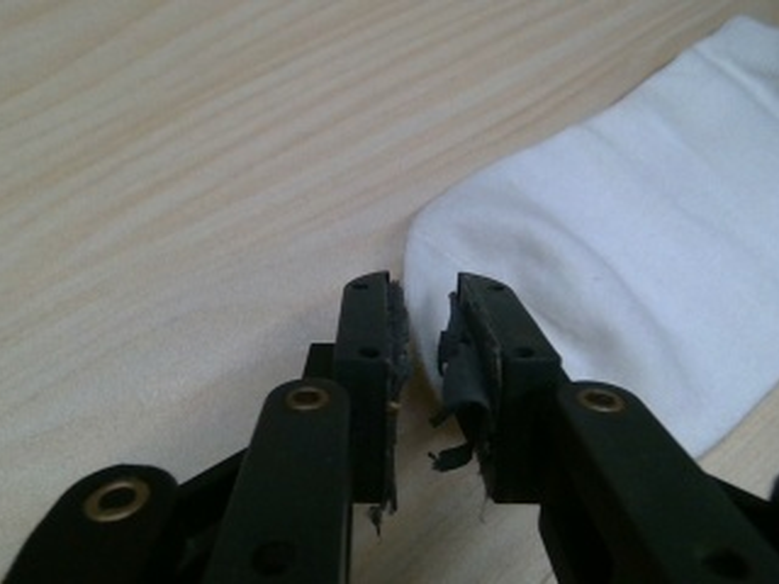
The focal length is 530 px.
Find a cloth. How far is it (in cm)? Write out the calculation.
Position in the image: (682, 229)
Edge pixels: (601, 113), (768, 391)
Span in pixels = sqrt((768 - 601)^2 + (391 - 113)^2) = 324 px
Actual span: about 8.6 cm
Depth = focal length * actual span / span in pixels = 530 * 8.6 / 324 = 14.1 cm
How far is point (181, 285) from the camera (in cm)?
12.0
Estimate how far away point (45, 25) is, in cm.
14.9
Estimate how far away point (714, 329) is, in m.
0.128
